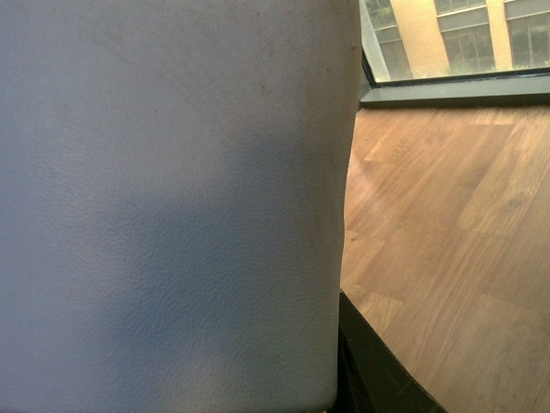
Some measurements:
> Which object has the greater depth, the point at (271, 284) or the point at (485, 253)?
the point at (485, 253)
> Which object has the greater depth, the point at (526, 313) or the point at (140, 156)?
the point at (526, 313)
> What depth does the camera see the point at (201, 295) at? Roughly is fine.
6 centimetres
